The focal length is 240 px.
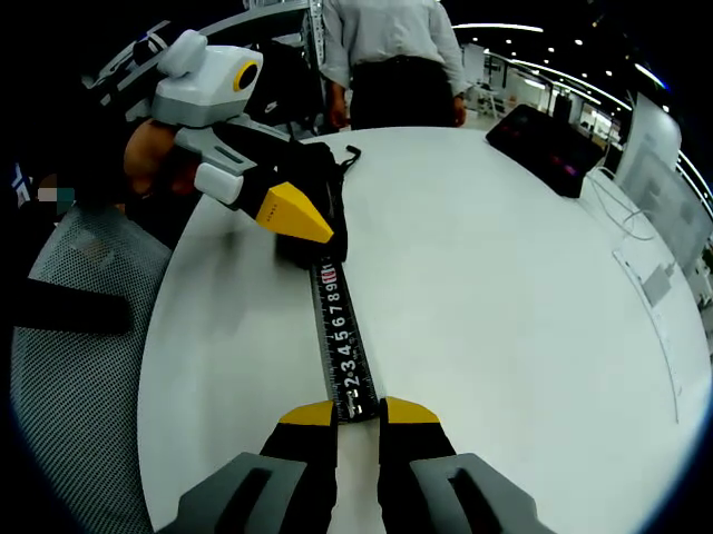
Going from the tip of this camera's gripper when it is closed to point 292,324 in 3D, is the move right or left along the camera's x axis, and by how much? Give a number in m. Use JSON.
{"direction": "left", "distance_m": 0.054}

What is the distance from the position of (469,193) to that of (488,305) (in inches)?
6.57

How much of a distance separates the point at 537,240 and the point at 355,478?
27.3 centimetres

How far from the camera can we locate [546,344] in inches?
5.37

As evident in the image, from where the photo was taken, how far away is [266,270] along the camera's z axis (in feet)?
0.674

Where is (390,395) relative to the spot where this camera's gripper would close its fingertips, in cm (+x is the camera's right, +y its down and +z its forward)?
(1.5, 0.8, 0.8)

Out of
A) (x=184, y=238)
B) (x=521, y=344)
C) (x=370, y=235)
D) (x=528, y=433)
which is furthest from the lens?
(x=184, y=238)

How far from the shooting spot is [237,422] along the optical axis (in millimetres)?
124

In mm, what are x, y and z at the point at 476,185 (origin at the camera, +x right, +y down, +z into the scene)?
(157, -132, 271)

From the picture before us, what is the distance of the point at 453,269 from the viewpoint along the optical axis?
7.41 inches

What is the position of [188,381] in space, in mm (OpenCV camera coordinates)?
(-138, 80, 142)

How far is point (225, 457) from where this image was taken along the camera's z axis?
10.7 centimetres

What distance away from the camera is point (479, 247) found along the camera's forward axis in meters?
0.201

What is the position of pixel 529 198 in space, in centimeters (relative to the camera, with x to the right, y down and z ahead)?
(23.8, -11.8, 25.1)

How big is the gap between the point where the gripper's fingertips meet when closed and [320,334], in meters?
0.047

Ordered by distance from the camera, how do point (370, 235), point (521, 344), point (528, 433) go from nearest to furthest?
point (528, 433) → point (521, 344) → point (370, 235)

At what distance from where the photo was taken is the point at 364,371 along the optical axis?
11.4cm

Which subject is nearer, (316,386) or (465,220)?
(316,386)

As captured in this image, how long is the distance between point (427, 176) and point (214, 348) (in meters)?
0.317

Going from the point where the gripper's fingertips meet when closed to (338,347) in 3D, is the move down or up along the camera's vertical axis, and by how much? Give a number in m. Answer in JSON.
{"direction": "up", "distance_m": 0.027}

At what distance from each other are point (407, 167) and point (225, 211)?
270 mm

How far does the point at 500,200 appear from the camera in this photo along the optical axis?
0.248 m

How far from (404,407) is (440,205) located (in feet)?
0.726

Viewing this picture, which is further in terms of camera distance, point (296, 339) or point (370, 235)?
point (370, 235)

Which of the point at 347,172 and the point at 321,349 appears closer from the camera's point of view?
the point at 321,349

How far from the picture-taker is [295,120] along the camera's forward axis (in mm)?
847

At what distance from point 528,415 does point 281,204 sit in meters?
0.218
